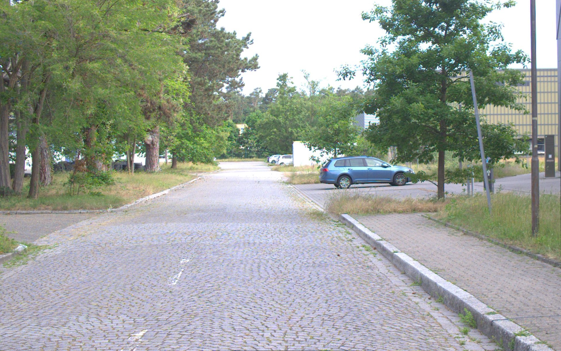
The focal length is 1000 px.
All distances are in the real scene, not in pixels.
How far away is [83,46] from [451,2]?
9960 millimetres

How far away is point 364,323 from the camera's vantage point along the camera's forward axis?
9378mm

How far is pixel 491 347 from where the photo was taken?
27.9ft

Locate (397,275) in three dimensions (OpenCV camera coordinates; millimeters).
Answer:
(1619, 1410, 13661)

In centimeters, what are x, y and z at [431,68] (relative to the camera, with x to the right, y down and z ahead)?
(392, -263, 2572)

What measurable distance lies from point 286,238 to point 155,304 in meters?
8.54

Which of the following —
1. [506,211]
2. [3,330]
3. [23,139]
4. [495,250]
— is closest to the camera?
[3,330]

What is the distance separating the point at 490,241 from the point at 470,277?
4.26 m

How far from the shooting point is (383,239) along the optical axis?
17.3 meters

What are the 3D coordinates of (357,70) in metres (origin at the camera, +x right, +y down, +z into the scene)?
(2.06, -2.66, 26.29)

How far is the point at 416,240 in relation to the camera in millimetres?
17017

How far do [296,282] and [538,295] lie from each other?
320 cm

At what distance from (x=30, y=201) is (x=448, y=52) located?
42.3ft

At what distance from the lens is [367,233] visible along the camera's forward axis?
19825 mm

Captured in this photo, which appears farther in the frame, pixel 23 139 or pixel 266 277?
pixel 23 139

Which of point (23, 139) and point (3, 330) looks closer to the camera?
point (3, 330)

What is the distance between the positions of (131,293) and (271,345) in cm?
358

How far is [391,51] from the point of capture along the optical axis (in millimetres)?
23960

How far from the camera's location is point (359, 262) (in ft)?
49.3

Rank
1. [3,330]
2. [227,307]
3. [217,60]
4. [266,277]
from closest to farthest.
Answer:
[3,330]
[227,307]
[266,277]
[217,60]

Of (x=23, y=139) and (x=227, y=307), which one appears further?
(x=23, y=139)

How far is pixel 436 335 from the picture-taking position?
29.8 feet

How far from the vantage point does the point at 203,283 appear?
11867mm
